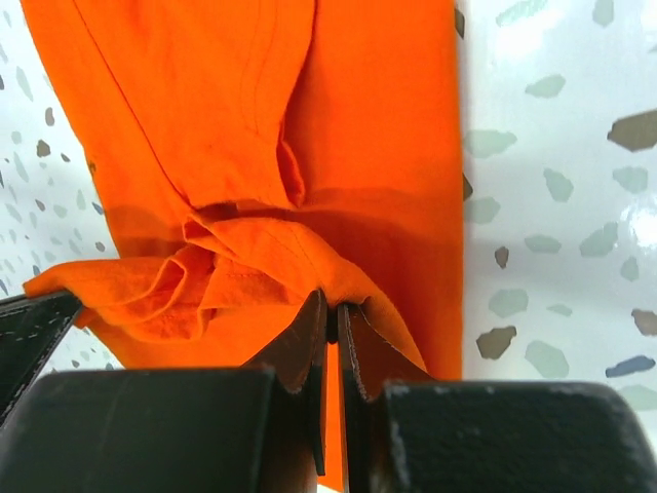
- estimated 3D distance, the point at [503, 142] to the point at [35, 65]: 26.6 cm
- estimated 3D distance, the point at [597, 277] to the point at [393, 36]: 10.8 cm
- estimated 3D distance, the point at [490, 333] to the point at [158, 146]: 17.1 cm
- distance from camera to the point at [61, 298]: 20.1 cm
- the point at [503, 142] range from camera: 13.6 cm
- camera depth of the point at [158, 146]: 19.0 cm
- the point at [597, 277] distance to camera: 13.8 cm
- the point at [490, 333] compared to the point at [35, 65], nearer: the point at [490, 333]
